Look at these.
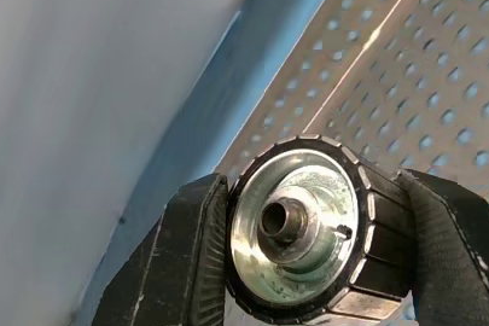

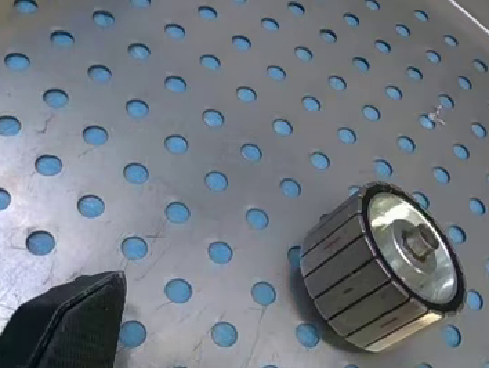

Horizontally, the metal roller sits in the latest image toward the right.
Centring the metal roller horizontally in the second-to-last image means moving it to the left.
